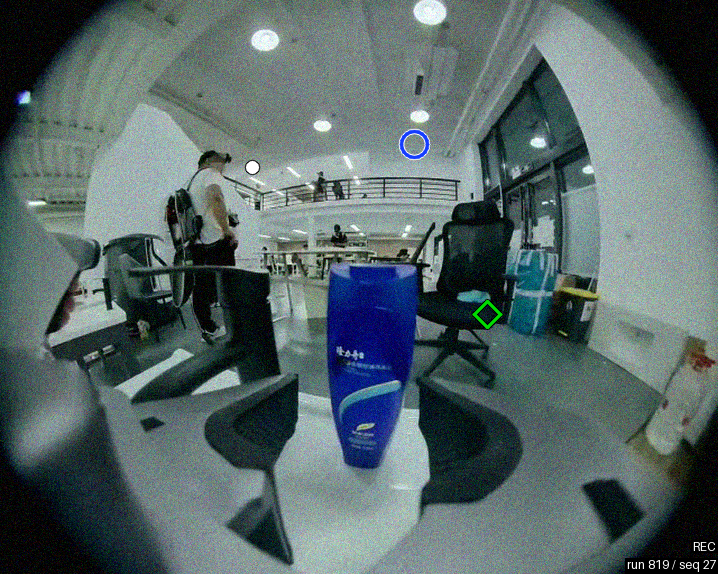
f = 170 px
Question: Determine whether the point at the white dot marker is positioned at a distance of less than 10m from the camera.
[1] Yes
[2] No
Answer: [1]

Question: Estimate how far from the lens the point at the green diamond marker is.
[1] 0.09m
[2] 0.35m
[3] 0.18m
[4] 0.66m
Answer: [4]

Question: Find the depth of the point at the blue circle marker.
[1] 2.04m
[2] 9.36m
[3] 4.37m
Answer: [3]

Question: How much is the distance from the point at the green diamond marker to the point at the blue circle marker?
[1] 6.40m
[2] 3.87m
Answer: [1]

